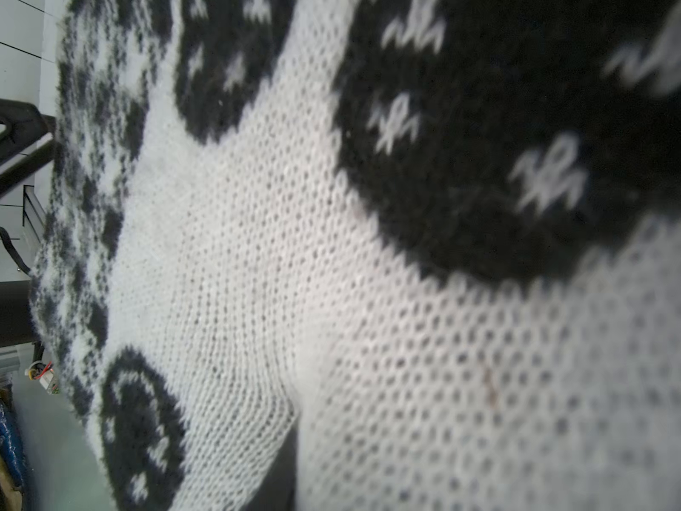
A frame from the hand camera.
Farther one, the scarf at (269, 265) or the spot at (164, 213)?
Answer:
the spot at (164, 213)
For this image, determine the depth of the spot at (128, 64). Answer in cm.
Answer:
12.9 cm
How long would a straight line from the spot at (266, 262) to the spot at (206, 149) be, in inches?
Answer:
1.6 in
